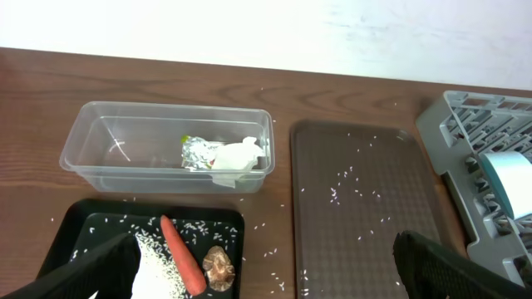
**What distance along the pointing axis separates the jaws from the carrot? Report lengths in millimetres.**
about 207 millimetres

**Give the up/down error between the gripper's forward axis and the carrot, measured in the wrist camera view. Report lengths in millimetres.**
down by 263 millimetres

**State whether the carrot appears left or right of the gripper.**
left

